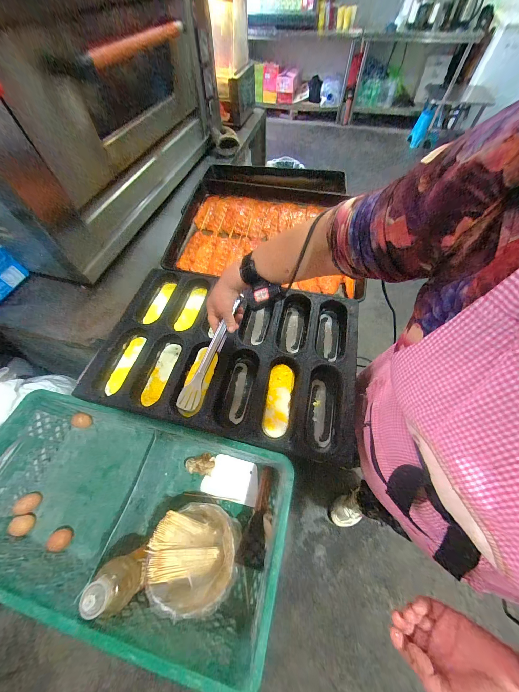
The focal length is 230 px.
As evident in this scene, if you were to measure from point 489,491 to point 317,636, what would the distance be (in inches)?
45.75

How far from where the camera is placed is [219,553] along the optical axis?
0.507 metres

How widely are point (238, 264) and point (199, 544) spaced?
0.593 metres

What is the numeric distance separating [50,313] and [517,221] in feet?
3.217

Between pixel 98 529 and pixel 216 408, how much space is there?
0.432m

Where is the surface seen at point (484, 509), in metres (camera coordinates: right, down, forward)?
(0.173, 0.125, 0.176)

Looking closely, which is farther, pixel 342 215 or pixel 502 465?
pixel 342 215

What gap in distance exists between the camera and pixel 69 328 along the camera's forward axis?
67.8 cm

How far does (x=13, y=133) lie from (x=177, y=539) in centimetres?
91.8

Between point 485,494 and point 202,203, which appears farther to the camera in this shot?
point 202,203

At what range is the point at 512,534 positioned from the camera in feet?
0.548

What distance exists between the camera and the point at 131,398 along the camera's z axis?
0.508 meters

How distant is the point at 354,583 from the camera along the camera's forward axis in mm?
878

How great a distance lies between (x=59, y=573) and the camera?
458 mm

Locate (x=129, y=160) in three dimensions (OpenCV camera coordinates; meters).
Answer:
(-0.461, -0.656, 0.813)

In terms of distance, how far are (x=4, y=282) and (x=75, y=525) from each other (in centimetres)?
72.6

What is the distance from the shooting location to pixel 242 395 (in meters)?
0.530

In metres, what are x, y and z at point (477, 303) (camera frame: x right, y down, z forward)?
(0.168, -0.033, 0.177)

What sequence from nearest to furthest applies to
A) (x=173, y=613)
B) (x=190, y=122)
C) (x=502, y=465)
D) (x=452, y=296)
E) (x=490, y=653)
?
(x=502, y=465) → (x=452, y=296) → (x=490, y=653) → (x=173, y=613) → (x=190, y=122)

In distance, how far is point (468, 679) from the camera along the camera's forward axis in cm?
23.1

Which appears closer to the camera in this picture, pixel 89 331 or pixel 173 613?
pixel 173 613

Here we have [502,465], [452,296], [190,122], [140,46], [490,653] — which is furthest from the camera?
[190,122]

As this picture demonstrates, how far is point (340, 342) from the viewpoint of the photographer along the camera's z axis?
1.888ft
